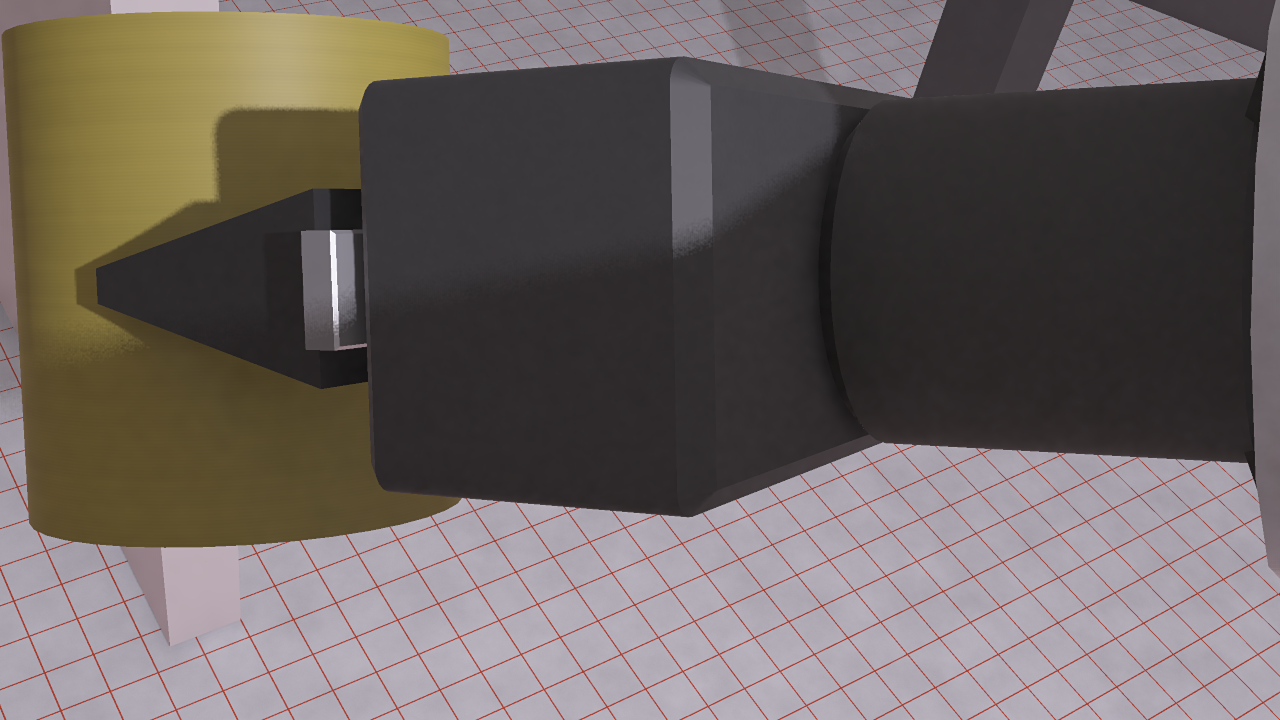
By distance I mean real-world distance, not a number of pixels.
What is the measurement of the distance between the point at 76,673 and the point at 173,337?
129.4cm

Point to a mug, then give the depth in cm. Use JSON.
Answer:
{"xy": [141, 178], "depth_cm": 24.2}

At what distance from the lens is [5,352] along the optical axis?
5.524 feet

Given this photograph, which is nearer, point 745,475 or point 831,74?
point 745,475

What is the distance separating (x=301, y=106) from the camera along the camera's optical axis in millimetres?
246

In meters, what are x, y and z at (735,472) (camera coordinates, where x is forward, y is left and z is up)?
(0.190, -0.012, -0.014)

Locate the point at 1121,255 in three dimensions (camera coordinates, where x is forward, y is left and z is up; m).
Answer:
(0.189, -0.060, 0.013)

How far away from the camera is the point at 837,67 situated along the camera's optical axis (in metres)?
2.37

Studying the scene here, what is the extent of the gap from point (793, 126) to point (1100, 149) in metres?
0.04

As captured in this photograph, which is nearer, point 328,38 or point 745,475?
point 745,475

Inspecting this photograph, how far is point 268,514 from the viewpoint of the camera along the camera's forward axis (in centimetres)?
24.9

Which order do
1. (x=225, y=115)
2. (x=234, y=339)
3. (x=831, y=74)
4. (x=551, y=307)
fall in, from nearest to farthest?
(x=551, y=307)
(x=234, y=339)
(x=225, y=115)
(x=831, y=74)

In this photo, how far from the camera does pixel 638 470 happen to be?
187mm

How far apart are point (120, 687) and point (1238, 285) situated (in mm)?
1390

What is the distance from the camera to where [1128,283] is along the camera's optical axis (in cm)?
18.9

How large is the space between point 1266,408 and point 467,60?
6.959 feet

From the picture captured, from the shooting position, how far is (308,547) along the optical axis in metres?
1.56

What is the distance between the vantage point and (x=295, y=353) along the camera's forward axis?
21.3 cm
